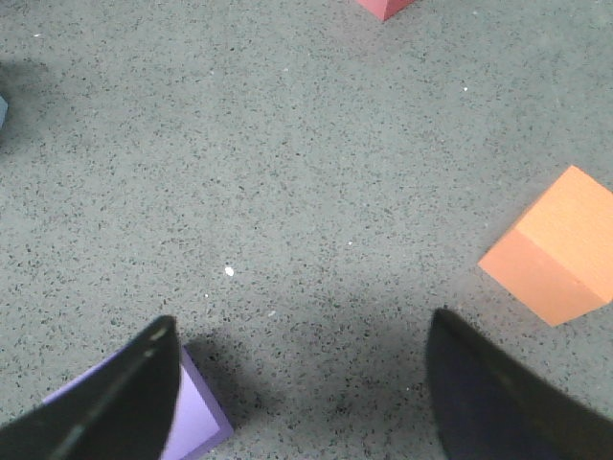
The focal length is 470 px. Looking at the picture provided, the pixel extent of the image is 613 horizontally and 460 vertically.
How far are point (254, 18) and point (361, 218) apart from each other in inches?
8.06

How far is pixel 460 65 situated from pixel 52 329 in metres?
0.358

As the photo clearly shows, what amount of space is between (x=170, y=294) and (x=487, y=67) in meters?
0.306

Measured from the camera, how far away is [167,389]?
0.107 m

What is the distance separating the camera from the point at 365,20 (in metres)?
0.409

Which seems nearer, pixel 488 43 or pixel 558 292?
pixel 558 292

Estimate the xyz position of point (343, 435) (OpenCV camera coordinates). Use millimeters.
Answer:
(23, 125, 274)

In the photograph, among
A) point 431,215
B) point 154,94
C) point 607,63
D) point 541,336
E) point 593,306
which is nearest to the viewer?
point 593,306

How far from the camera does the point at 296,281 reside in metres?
0.311

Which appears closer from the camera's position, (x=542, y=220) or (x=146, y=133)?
(x=542, y=220)

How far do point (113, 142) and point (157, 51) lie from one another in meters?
0.091

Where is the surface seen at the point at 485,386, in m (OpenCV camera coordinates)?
(0.034, 0.031, 0.088)

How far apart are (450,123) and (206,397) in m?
0.264

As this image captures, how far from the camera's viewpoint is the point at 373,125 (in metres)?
0.364

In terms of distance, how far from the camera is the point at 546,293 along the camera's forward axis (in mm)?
281

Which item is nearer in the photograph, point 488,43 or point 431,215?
point 431,215

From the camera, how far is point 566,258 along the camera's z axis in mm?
256

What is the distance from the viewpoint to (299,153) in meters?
0.351

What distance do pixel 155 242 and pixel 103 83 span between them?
0.145 meters

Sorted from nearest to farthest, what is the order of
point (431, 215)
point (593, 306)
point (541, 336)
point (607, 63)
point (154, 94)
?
point (593, 306), point (541, 336), point (431, 215), point (154, 94), point (607, 63)

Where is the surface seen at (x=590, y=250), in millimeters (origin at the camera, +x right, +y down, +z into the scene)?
(156, 17, 258)

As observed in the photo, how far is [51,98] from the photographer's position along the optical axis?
14.38 inches

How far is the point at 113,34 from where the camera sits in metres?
0.394
